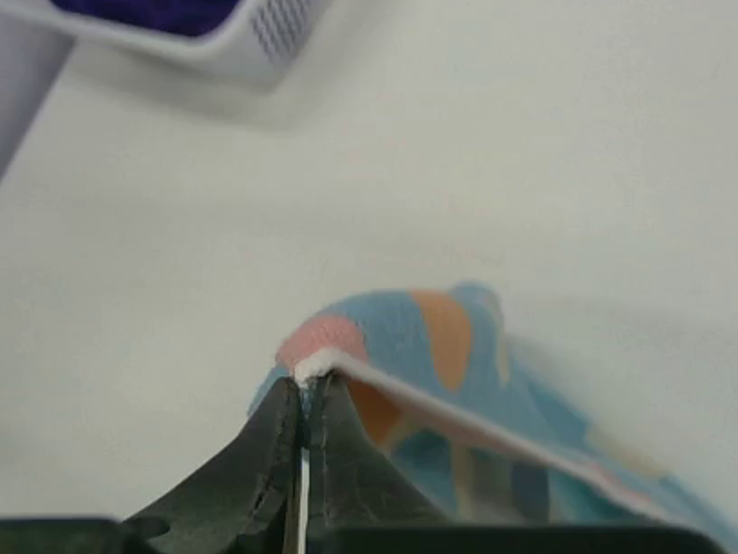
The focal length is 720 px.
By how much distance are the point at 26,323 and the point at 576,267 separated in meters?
0.48

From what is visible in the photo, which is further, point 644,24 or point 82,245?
point 82,245

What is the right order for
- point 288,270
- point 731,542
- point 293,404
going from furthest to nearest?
point 288,270, point 731,542, point 293,404

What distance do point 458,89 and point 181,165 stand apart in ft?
0.85

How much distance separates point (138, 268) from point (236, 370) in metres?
0.15

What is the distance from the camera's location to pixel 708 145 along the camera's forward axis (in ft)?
1.57

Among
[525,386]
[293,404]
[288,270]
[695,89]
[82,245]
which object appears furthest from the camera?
[82,245]

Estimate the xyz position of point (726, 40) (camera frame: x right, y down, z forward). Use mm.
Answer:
(247, -163, 508)

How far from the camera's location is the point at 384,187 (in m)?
0.56

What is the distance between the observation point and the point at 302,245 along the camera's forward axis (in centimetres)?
56.5

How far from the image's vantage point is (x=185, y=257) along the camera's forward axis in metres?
0.60

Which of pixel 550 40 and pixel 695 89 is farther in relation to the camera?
pixel 550 40

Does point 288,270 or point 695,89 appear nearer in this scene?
point 695,89

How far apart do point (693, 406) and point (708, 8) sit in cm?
29.3

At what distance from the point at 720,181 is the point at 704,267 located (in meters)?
0.06

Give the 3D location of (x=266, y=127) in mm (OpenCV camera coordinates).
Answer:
(-91, -132, 634)

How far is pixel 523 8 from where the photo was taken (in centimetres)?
58.5

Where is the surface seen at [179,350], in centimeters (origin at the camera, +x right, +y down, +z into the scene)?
(-15.2, 5.9, 56.6)

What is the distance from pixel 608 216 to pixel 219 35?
0.31m

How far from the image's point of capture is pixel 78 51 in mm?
790

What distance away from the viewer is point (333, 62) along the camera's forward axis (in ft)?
2.09

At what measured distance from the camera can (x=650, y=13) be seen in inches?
21.26

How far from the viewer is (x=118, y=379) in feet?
1.89
